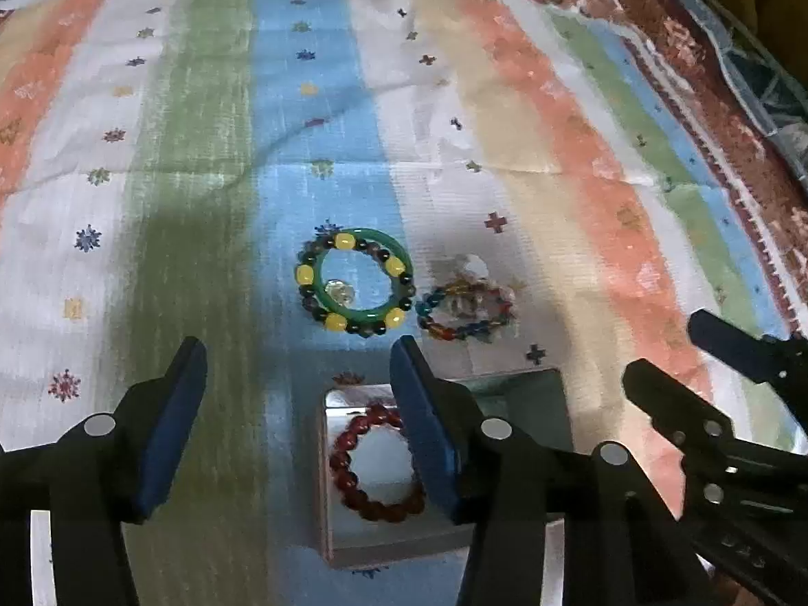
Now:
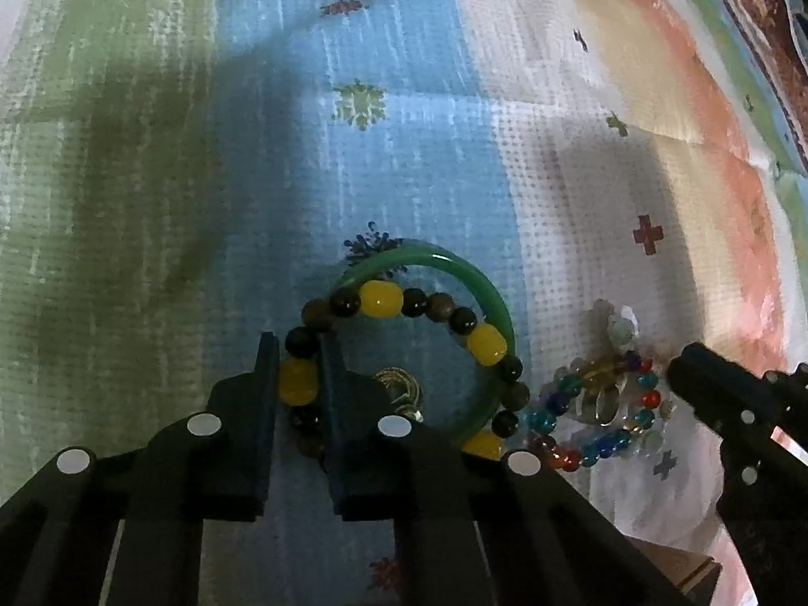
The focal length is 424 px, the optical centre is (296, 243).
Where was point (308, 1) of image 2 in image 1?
[298, 120]
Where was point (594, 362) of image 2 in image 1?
[453, 284]
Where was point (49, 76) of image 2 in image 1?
[165, 152]
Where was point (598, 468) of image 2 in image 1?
[467, 340]
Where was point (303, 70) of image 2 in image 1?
[295, 154]
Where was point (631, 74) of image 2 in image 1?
[496, 138]
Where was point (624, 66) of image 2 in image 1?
[491, 134]
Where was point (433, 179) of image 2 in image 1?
[357, 200]
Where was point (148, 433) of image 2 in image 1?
[222, 304]
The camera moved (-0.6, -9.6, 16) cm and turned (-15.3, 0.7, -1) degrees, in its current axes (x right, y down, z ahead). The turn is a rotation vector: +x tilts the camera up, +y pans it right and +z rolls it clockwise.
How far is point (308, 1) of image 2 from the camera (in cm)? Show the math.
Same point in image 1: (298, 120)
Lens distortion: too large to triangulate
Depth by eye: about 17.3 cm
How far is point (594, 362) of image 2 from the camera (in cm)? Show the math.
Same point in image 1: (453, 284)
Lens distortion: too large to triangulate
Depth by eye: about 13.6 cm
